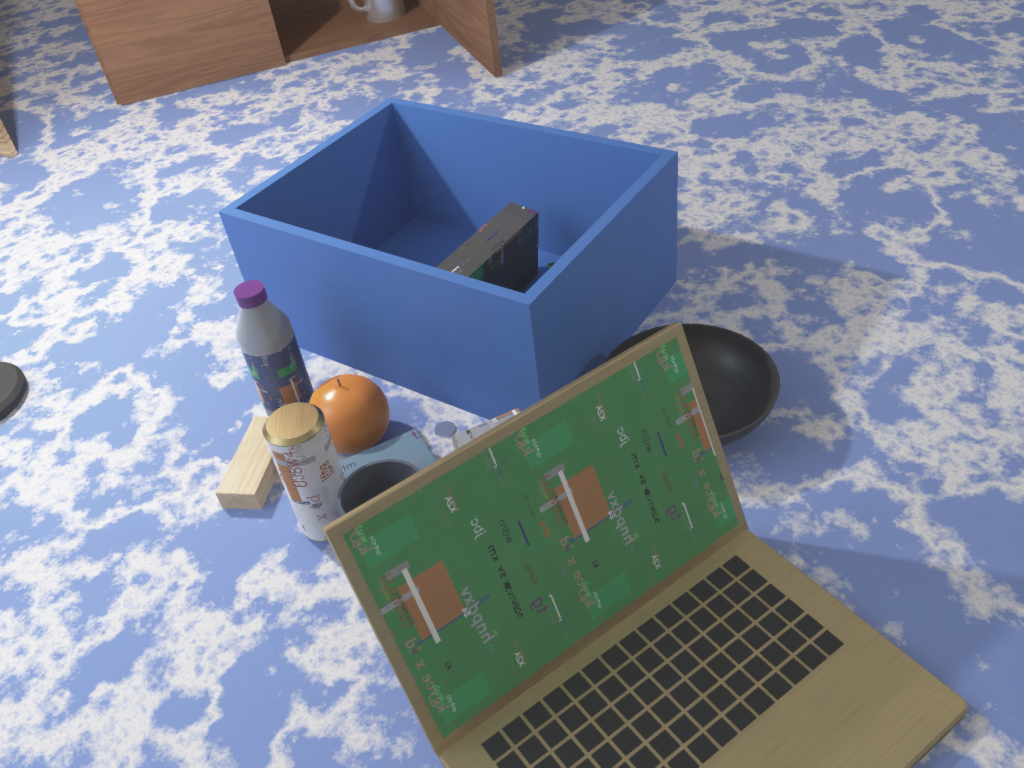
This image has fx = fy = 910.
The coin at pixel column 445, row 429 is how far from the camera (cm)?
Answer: 93.7 centimeters
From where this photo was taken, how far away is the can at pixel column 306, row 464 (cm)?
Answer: 77.4 centimeters
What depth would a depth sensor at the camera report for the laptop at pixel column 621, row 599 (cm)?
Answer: 73.0 centimeters
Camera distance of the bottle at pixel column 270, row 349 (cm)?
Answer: 91.1 centimeters
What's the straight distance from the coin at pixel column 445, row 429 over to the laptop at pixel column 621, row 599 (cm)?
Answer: 28.8 centimeters
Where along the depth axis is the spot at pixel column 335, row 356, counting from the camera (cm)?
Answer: 103.7 centimeters
